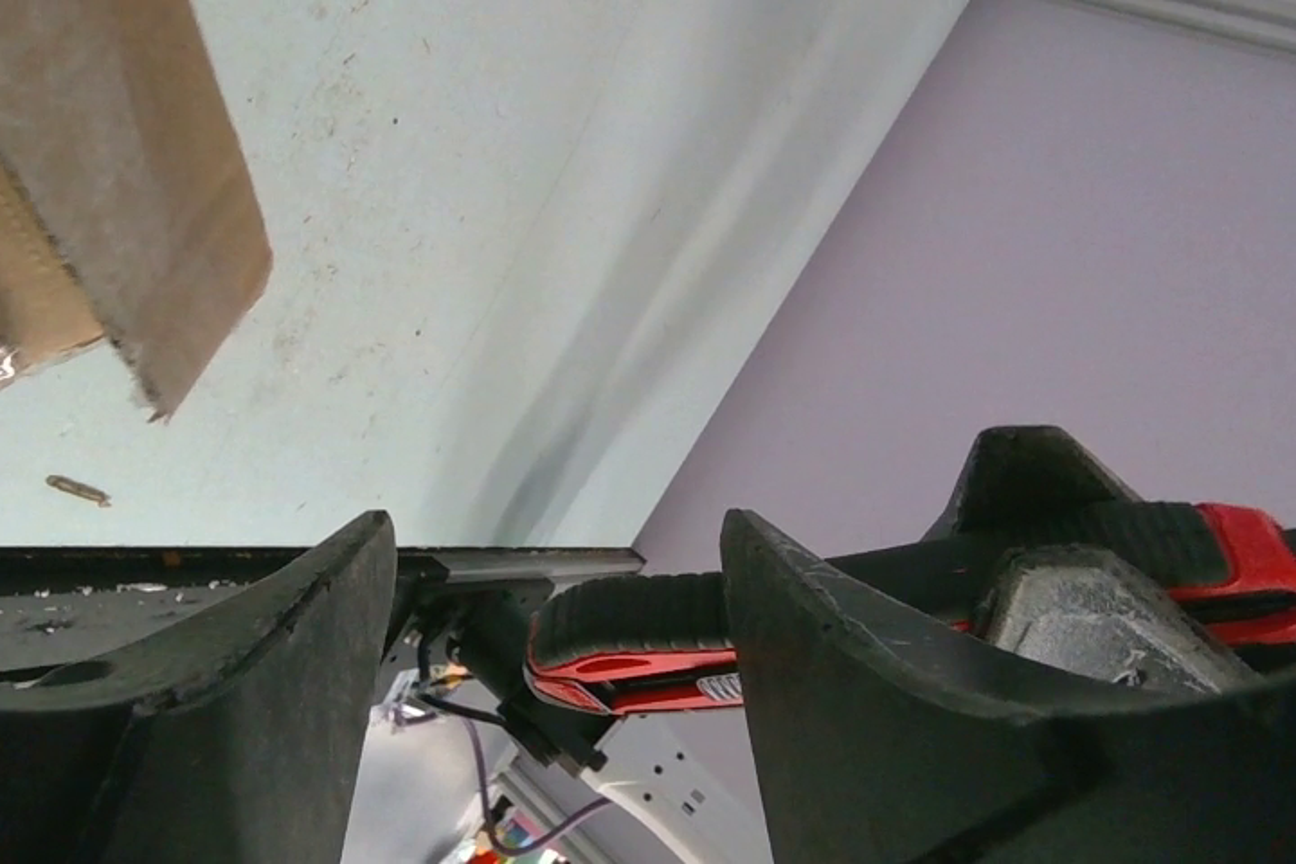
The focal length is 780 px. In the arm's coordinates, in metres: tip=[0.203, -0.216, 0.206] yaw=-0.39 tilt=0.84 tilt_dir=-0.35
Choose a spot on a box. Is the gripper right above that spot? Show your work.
Box: pixel (33, 180)
Spot straight below the gripper: (75, 165)
Offset right in the picture ≈ -0.041 m
Offset up in the picture ≈ 0.072 m
Picture right, in the arm's axes = (cos(yaw), sin(yaw)) = (cos(-0.39), sin(-0.39)) = (0.925, -0.380)
Picture up, in the arm's axes = (-sin(yaw), cos(yaw)) = (0.380, 0.925)
Move = offset right · picture right + offset up · picture up = -0.041 · (0.925, -0.380) + 0.072 · (0.380, 0.925) = (-0.011, 0.082) m
Target = tip + move = (0.203, -0.216) + (-0.011, 0.082) = (0.192, -0.134) m
Distance to move = √((-0.011)² + 0.082²) = 0.083 m
Lined up (within 0.02 m)? 0.083 ≥ 0.02, so no
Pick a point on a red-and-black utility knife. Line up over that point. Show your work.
Red-and-black utility knife: pixel (630, 652)
Spot straight below the gripper: (75, 165)
Offset right in the picture ≈ -0.006 m, ignoring height (the point only appears right of the landing spot because of the viewpoint)
Offset up in the picture ≈ -0.011 m
Picture right, in the arm's axes = (cos(yaw), sin(yaw)) = (cos(-0.39), sin(-0.39)) = (0.925, -0.380)
Picture up, in the arm's axes = (-sin(yaw), cos(yaw)) = (0.380, 0.925)
Move = offset right · picture right + offset up · picture up = -0.006 · (0.925, -0.380) + (-0.011) · (0.380, 0.925) = (-0.010, -0.008) m
Target = tip + move = (0.203, -0.216) + (-0.010, -0.008) = (0.193, -0.224) m
Distance to move = √((-0.010)² + (-0.008)²) = 0.013 m
Lined up before moving (within 0.02 m)? 0.013 < 0.02, so yes
